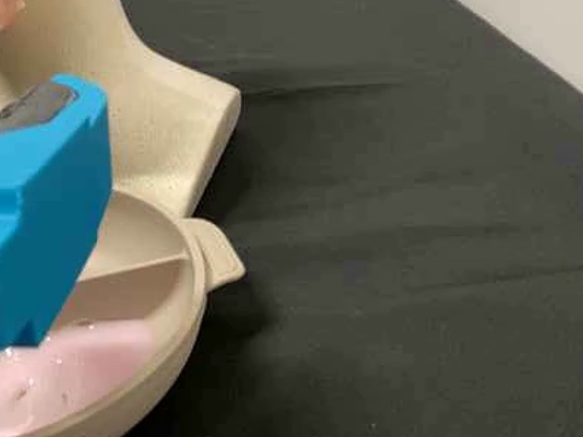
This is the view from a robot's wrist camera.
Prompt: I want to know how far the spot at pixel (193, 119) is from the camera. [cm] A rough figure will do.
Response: 37 centimeters or so.

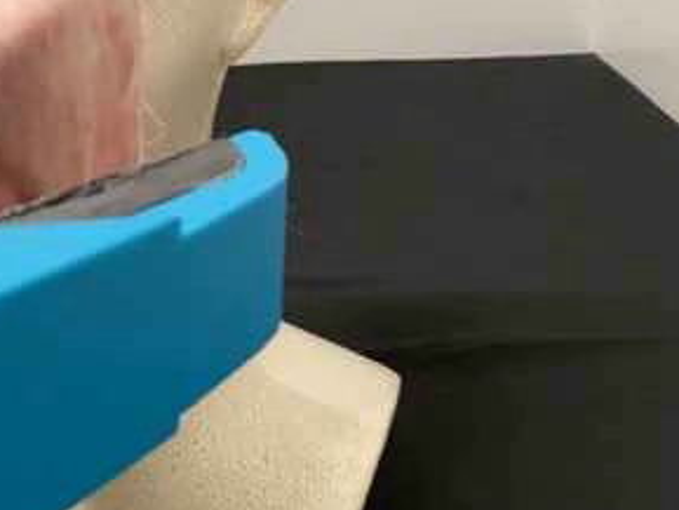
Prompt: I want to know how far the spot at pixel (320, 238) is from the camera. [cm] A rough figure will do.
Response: 63 centimeters or so.

